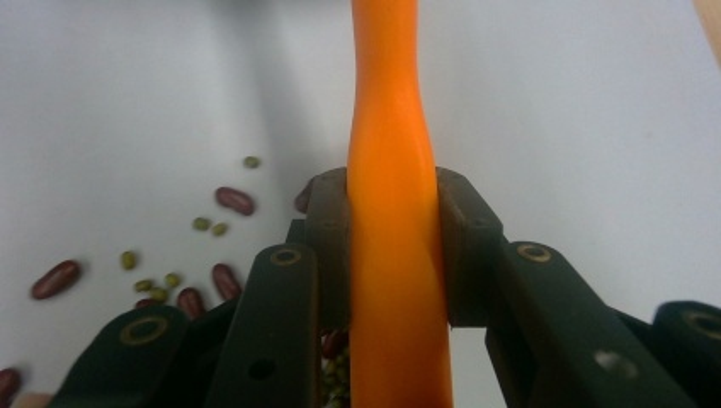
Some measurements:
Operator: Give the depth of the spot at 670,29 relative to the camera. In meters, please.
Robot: 0.213 m.
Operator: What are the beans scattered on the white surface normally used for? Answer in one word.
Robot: Eating
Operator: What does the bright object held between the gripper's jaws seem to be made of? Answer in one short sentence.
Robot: It seems to be made of smooth plastic or silicone.
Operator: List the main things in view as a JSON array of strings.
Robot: ["orange handle", "black gripper", "dark red beans", "small green beans", "white surface"]
